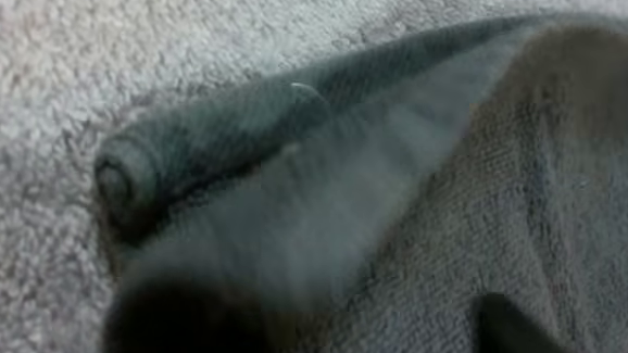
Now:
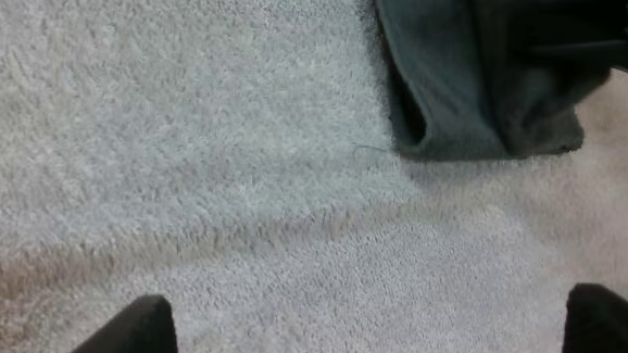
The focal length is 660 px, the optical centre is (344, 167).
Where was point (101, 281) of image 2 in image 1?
out of view
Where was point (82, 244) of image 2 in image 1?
out of view
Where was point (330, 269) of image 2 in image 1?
out of view
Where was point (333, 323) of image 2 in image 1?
out of view
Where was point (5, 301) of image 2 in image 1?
out of view
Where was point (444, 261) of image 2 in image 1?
out of view
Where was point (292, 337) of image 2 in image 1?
out of view
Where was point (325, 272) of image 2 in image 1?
out of view
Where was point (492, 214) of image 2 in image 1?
out of view
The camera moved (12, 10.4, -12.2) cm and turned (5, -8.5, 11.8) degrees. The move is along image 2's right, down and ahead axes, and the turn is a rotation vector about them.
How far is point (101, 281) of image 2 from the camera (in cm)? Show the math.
Match in image 1: out of view, so can't triangulate
Estimated depth ≈ 24.7 cm
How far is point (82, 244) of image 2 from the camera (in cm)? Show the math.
Match in image 1: out of view, so can't triangulate
Estimated depth ≈ 24.5 cm
